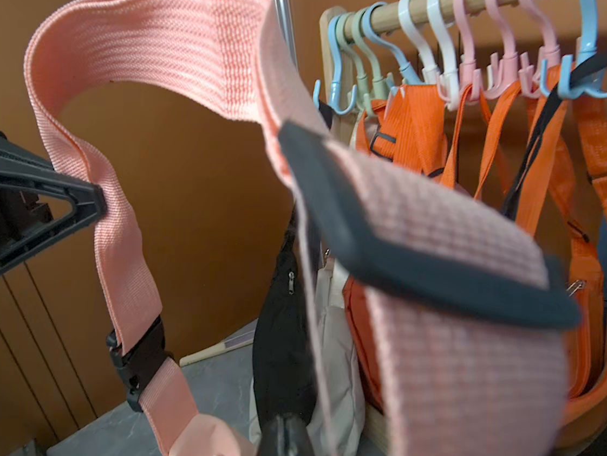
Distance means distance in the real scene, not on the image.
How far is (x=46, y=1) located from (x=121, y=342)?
1.961ft

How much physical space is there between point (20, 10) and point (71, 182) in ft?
1.838

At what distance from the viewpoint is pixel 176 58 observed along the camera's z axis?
138 millimetres

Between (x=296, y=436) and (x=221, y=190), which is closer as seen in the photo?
(x=296, y=436)

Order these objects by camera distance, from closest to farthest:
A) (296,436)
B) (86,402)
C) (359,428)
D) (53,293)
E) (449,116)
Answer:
(296,436), (449,116), (359,428), (53,293), (86,402)

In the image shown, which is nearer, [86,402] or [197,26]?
[197,26]

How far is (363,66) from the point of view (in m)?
0.548

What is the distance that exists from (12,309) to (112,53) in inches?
25.74

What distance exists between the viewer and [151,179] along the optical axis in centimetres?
72.1

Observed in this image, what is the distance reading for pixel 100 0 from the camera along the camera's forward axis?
141 mm

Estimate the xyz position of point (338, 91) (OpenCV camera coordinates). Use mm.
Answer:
(50, -185, 539)

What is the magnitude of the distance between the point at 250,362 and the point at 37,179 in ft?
2.181

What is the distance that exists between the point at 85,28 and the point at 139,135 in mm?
597

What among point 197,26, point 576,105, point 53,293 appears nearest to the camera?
point 197,26

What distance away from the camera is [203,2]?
0.123 m

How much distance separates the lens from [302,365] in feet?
1.762

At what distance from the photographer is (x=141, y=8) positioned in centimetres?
13.6

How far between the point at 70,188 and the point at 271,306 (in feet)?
1.591

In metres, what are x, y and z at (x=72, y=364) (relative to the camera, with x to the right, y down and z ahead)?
(-0.455, 0.250, 0.688)

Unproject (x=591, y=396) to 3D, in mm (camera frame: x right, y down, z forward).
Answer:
(294, 161, 385)

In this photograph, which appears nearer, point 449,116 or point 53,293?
point 449,116

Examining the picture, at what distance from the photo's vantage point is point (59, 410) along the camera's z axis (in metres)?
0.691

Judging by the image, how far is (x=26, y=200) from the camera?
20.3 centimetres
